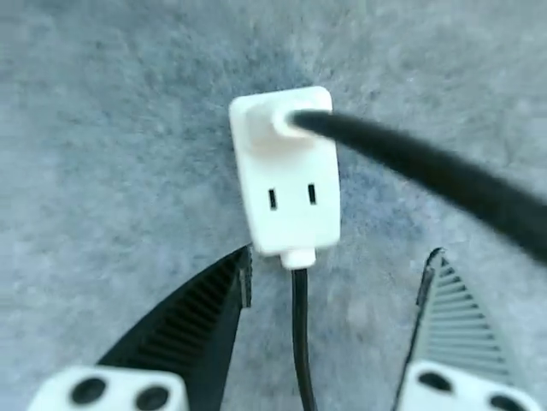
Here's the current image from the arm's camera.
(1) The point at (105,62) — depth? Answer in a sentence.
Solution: The distance between the lens and the point at (105,62) is 141 millimeters.
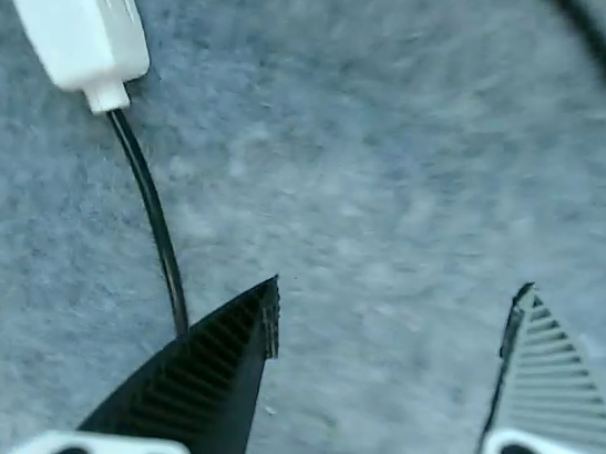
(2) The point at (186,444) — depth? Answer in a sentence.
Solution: The distance between the lens and the point at (186,444) is 81 millimeters.
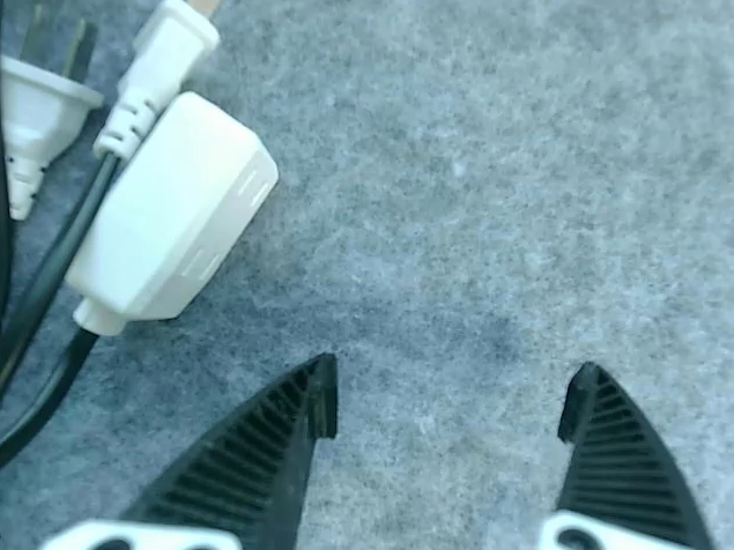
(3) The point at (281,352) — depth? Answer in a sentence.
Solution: The distance between the lens and the point at (281,352) is 133 millimeters.
